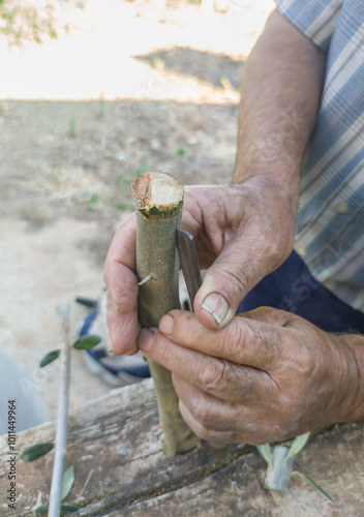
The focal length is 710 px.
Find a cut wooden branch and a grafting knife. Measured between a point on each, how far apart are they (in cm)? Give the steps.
Cut wooden branch: pixel (160, 287), depth ≈ 49.0 cm
Grafting knife: pixel (193, 287), depth ≈ 49.6 cm
Gap in the image plane ≈ 2.3 cm
Depth gap = 49.6 - 49.0 = 0.6 cm
Total distance = sqrt(gap in the image plane^2 + depth gap^2) = sqrt(2.3^2 + 0.6^2) = 2.4 cm
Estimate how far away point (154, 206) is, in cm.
42.8
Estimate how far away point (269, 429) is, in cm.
52.7
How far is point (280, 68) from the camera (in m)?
0.712
